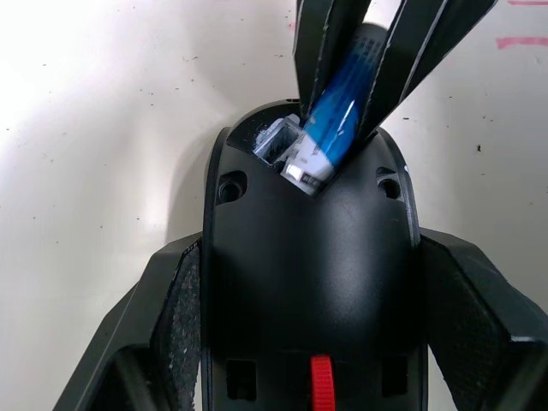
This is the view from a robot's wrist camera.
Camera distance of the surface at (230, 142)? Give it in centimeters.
9.0 cm.
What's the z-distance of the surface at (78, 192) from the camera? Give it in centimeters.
11.1 cm.
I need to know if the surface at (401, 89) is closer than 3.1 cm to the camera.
No.
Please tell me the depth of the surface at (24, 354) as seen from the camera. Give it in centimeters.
9.6 cm.
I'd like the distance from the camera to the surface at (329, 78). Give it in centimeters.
8.8 cm.
